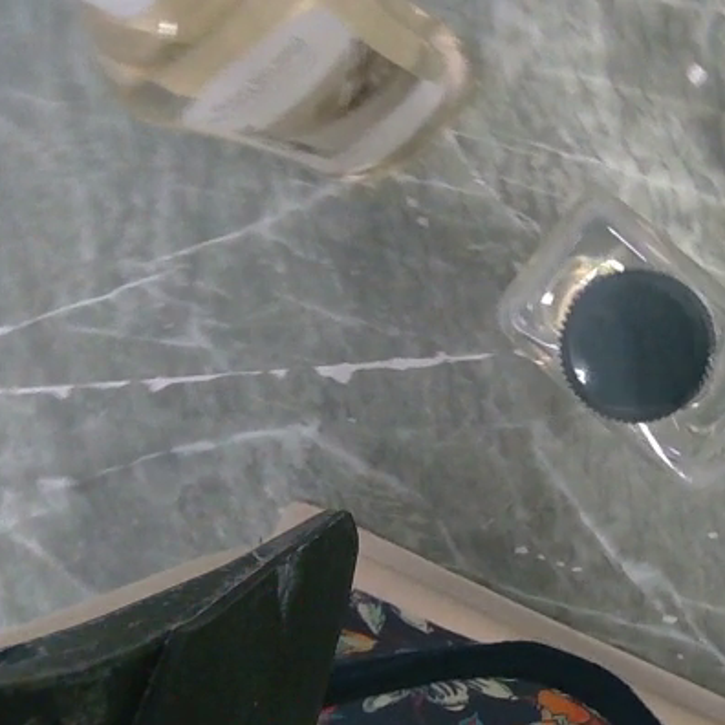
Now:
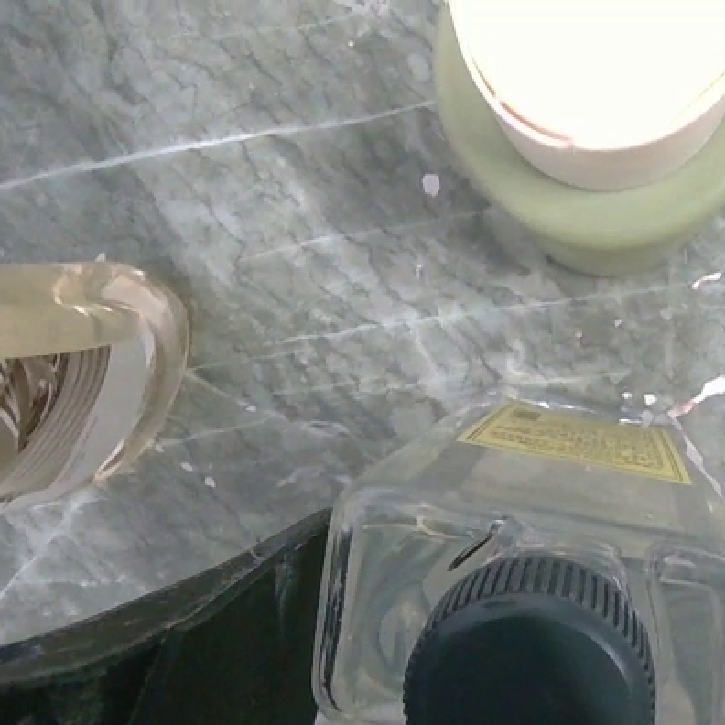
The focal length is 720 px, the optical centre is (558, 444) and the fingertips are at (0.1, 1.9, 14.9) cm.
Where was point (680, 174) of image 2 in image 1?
out of view
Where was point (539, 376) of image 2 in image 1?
[700, 259]
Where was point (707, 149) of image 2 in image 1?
out of view
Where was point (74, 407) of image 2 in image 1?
[378, 110]
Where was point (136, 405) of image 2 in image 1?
[401, 138]
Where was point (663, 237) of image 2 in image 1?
out of view
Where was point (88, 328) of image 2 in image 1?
[416, 57]
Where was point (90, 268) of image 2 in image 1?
[429, 18]
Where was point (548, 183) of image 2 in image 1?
out of view
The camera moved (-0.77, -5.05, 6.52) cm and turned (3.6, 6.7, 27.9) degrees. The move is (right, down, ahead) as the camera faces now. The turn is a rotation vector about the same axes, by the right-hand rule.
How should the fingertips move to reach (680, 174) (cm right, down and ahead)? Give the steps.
Match in image 1: out of view, so can't triangulate
Depth by eye ≈ 13.5 cm
Right of the camera = (x - centre x) × depth / focal length = (680 - 558) × 13.5 / 720 = 2.3 cm
Down from the camera = (y - centre y) × depth / focal length = (174 - 444) × 13.5 / 720 = -5.1 cm
From the fingertips = (right, down, depth) - fingertips = (2.3, -5.1, 13.5) - (0.1, 1.9, 14.9) = (2.2, -7.0, -1.4) cm
Between the fingers? no
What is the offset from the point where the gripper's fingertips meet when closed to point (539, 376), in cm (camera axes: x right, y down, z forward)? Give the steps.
Match in image 1: (700, 259)
Lens distortion: small
Without the rotation = (700, 259) rotated by (-3.6, -6.7, -27.9) degrees = (526, 282)
Parallax in y = 282 - 376 = -94 px
Pixels from centre = 282 - 444 = -162 px
Depth = (focal length × move down - pixels from centre × move ahead) / parallax = (720 × (-5.05) - (-162) × 6.52) / (-94) = (-3636 - (-1056.24)) / (-94) = -2579.76 / (-94) = 27.4 cm
Right of the camera = (x - centre x) × depth / focal length = (539 - 558) × 27.4 / 720 = -0.7 cm
Down from the camera = (y - centre y) × depth / focal length = (376 - 444) × 27.4 / 720 = -2.6 cm
From the fingertips = (right, down, depth) - fingertips = (-0.7, -2.6, 27.4) - (0.1, 1.9, 14.9) = (-0.8, -4.5, 12.5) cm
Between the fingers? no
